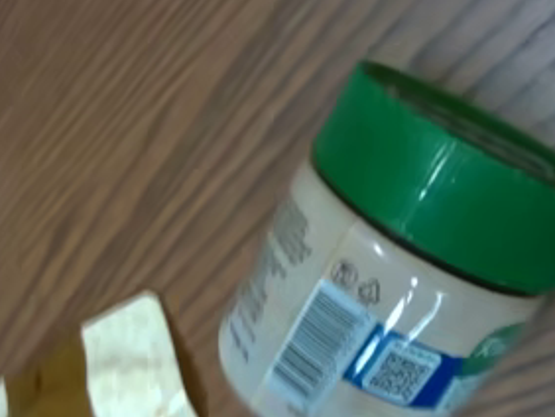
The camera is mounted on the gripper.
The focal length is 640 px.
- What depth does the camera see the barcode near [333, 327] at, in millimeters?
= 141
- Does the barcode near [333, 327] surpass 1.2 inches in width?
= no
